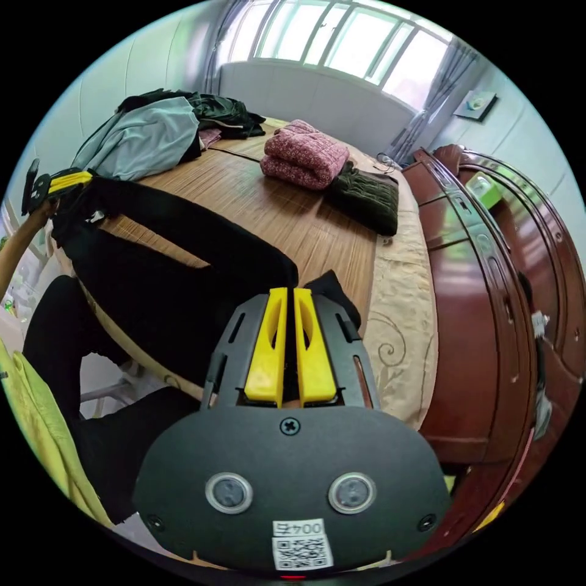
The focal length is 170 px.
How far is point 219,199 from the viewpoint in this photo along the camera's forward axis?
51.0 cm

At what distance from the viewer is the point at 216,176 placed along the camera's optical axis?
1.837 ft

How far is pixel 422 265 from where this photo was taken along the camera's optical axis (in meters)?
0.52

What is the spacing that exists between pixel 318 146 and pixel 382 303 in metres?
0.64

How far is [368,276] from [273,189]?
494 mm

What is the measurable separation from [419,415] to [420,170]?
60.47 inches

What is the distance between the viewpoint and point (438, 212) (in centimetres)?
59.0

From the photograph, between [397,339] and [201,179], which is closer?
[397,339]

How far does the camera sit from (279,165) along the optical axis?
57.0 cm

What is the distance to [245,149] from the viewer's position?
0.69 metres

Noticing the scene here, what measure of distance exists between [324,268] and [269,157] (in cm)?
53.7

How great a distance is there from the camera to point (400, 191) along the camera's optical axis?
810mm

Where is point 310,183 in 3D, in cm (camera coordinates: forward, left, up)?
(59.0, -6.1, 45.6)

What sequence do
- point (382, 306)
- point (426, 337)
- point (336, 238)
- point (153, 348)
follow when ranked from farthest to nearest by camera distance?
point (336, 238)
point (382, 306)
point (426, 337)
point (153, 348)

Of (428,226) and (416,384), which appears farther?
(428,226)

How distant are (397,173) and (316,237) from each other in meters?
1.25

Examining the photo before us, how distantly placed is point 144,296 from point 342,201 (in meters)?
0.73

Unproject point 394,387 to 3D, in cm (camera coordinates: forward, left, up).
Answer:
(34.3, -24.4, -22.1)

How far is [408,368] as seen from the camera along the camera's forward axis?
1.154 ft

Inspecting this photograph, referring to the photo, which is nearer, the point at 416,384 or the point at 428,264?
the point at 416,384

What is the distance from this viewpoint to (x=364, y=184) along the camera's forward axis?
0.66m

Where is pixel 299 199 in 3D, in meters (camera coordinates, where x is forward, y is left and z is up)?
(0.611, -0.017, 0.387)

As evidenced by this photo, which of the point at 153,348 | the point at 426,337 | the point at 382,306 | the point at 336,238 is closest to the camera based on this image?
the point at 153,348
